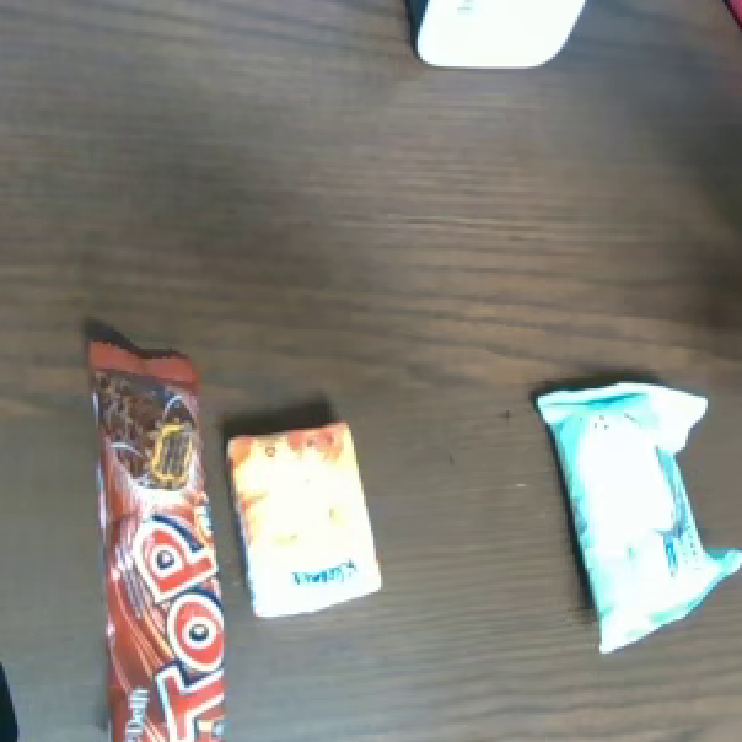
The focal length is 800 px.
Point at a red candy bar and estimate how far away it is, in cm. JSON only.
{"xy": [160, 568], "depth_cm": 32.2}
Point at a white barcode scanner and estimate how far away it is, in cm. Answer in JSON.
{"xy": [490, 23], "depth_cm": 42.2}
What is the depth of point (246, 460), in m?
0.336
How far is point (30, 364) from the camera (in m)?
0.349
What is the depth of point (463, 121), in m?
0.441
